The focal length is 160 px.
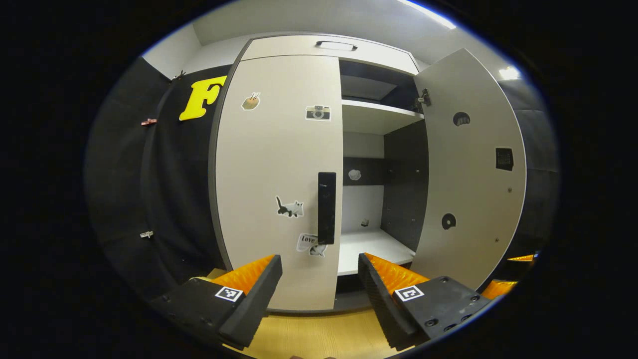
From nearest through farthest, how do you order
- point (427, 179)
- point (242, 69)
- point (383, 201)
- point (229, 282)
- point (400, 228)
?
point (229, 282) → point (242, 69) → point (427, 179) → point (400, 228) → point (383, 201)

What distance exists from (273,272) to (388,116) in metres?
0.454

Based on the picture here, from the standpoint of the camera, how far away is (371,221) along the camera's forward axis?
1.992ft

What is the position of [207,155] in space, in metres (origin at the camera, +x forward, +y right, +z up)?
(0.597, -0.509, 0.131)

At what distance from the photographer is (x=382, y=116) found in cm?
37.8

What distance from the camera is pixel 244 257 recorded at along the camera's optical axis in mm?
283

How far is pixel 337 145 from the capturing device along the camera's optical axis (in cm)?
28.6

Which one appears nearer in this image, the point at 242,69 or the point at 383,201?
the point at 242,69

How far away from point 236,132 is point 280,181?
0.141 meters

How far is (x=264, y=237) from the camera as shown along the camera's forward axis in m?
0.284

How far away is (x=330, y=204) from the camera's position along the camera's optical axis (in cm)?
25.6

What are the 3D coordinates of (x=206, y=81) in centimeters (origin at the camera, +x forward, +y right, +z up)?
(55.3, -63.1, 64.2)

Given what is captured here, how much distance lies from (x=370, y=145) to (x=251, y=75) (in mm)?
492

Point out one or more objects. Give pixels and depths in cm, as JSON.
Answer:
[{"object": "black vertical handle", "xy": [326, 207], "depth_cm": 25.6}]

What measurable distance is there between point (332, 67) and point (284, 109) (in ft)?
0.568

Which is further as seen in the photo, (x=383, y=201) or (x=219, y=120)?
(x=383, y=201)

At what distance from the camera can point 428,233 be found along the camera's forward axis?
1.053 feet

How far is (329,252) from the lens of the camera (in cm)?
29.6
